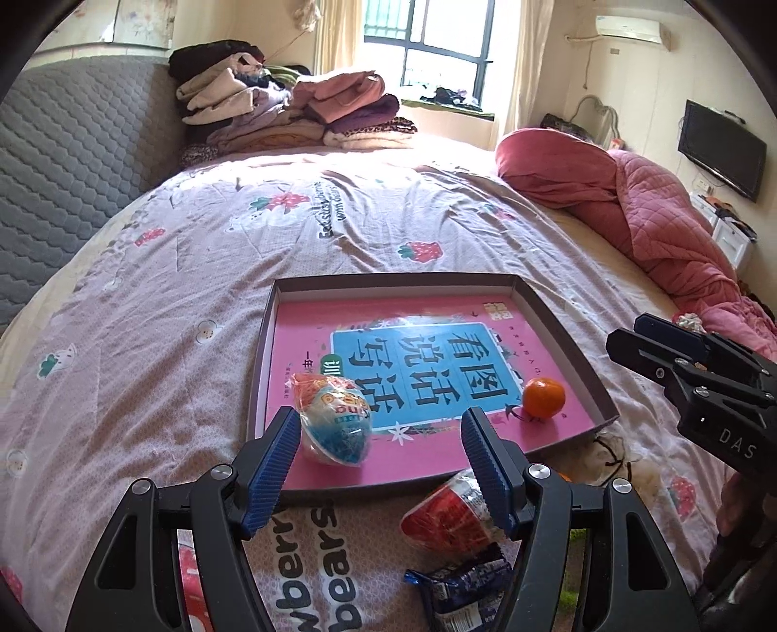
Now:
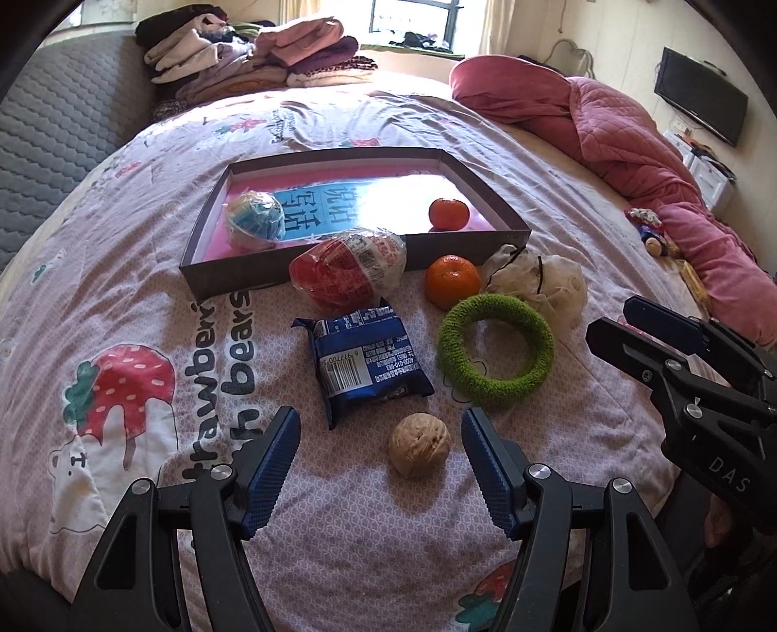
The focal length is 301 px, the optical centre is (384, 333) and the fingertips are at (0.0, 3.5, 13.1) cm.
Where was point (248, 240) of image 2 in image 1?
[334, 464]
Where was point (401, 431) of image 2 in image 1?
out of view
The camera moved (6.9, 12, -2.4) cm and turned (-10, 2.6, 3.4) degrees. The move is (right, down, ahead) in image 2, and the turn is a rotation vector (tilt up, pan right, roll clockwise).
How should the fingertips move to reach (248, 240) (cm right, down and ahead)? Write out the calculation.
In image 1: (334, 464)
Lens distortion: too large to triangulate
Depth by eye ≈ 20.1 cm
Right of the camera ≈ -10.1 cm
Down from the camera ≈ -7.0 cm
From the fingertips = (right, down, depth) - fingertips = (-10.1, -7.0, 20.1) - (0.0, 3.5, 13.1) = (-10.1, -10.5, 7.0) cm
Between the fingers? no
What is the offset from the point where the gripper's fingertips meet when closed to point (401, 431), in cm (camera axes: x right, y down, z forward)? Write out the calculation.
In image 1: out of view, so can't triangulate
Depth by eye ≈ 15.0 cm
Right of the camera ≈ 0.9 cm
Down from the camera ≈ 5.1 cm
From the fingertips = (right, down, depth) - fingertips = (0.9, 5.1, 15.0) - (0.0, 3.5, 13.1) = (0.9, 1.6, 1.9) cm
Between the fingers? no
